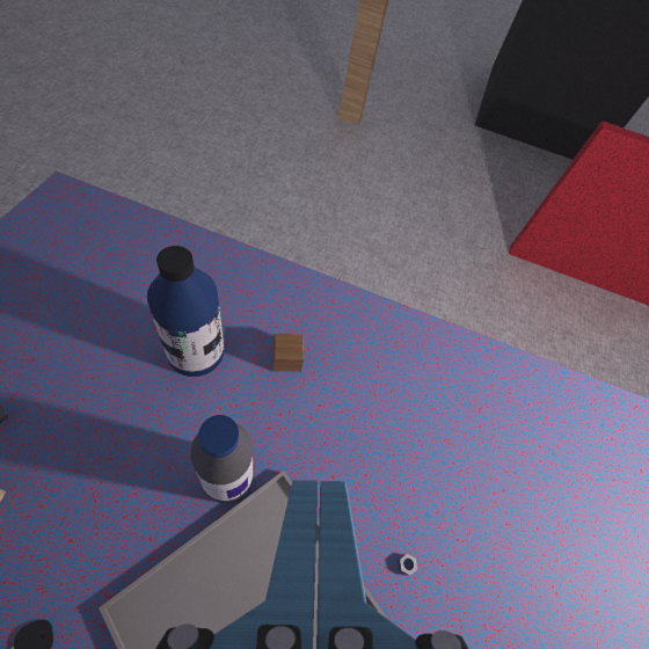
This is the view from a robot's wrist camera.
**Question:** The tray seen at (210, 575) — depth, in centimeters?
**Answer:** 40.3

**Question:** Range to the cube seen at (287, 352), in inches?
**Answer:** 19.7

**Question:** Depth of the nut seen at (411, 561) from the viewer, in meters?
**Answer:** 0.430

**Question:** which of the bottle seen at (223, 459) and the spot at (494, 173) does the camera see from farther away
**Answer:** spot at (494, 173)

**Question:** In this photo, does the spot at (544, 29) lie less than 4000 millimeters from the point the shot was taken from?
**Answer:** Yes.

